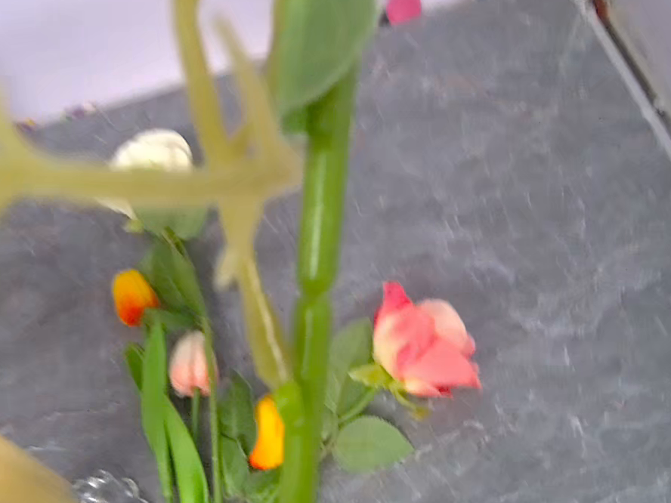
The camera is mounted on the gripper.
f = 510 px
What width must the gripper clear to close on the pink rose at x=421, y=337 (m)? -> Roughly 0.058 meters.
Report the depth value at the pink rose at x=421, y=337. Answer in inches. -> 12.1 inches.
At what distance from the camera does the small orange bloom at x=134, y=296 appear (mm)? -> Depth: 390 millimeters.
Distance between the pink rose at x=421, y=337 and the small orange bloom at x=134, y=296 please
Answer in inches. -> Close to 8.5 inches.
